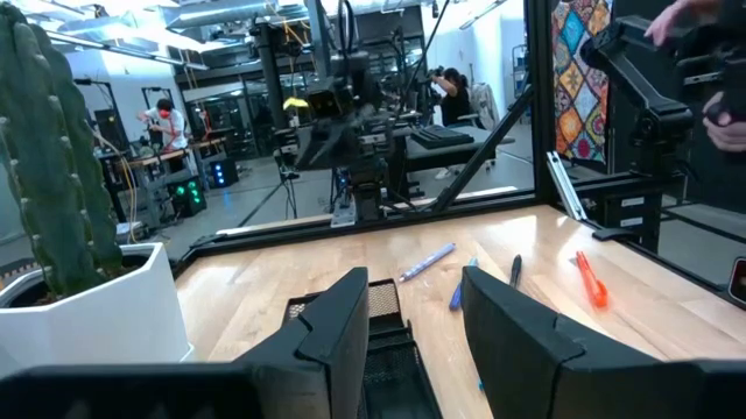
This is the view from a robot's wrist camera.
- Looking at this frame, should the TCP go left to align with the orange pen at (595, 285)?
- no
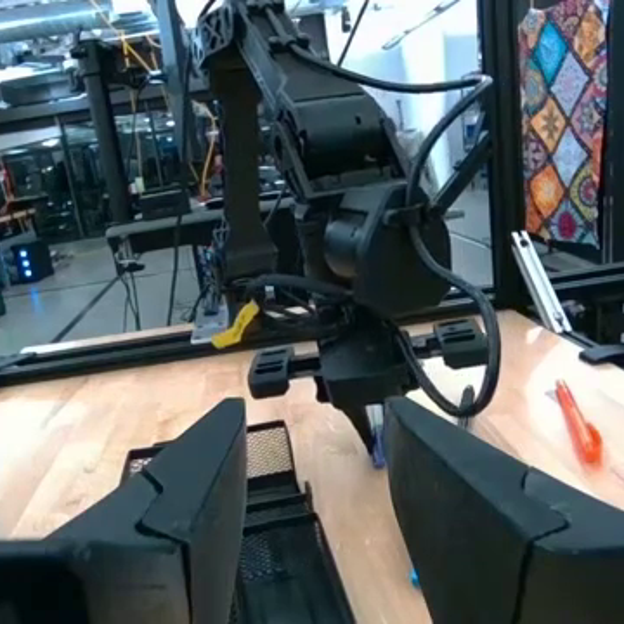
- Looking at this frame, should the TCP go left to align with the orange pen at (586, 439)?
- no
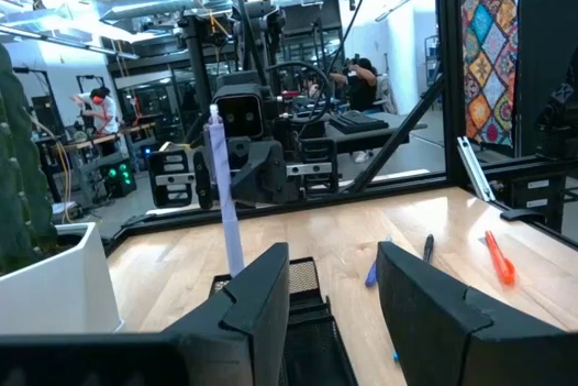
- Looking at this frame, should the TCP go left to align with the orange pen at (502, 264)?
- no
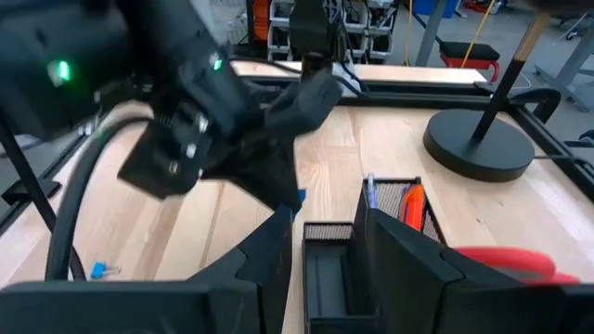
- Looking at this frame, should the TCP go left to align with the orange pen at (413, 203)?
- no
